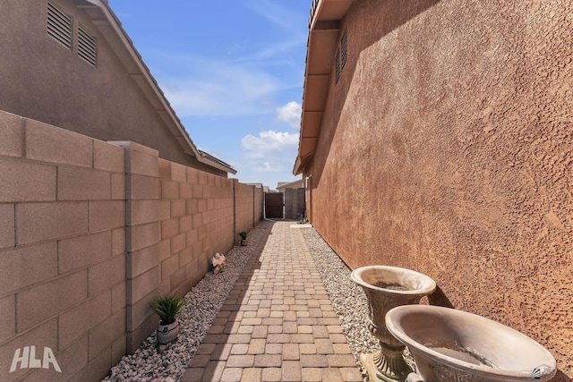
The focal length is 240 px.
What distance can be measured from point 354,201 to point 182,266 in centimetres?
335

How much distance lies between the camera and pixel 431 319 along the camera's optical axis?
1.73m

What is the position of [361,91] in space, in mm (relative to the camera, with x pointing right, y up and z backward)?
(1394, 1853, -4395)

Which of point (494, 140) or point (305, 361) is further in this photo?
point (305, 361)

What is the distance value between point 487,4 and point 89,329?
416 cm

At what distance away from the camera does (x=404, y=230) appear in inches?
112

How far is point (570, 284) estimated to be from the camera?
1281 millimetres

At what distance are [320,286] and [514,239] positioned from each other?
3.47 m

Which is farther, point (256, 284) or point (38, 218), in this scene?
point (256, 284)

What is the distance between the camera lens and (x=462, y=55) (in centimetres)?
201

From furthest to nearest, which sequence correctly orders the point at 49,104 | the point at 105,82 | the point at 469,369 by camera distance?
the point at 105,82 > the point at 49,104 > the point at 469,369

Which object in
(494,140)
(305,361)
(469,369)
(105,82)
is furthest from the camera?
(105,82)

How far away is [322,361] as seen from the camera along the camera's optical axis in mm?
2500

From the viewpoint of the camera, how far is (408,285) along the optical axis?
2.50 metres

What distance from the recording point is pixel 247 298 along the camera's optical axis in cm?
403

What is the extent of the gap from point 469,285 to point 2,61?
636 cm

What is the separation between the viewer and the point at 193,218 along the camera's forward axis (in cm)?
440

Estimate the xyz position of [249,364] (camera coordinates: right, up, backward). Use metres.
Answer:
(-0.39, -1.81, -2.46)

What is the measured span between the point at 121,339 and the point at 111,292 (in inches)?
22.3

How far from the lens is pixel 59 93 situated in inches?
167

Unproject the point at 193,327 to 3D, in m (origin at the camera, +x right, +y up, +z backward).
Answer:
(-1.21, -1.79, -3.09)

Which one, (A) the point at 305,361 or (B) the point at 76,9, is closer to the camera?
(A) the point at 305,361

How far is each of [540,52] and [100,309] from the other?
3842 mm
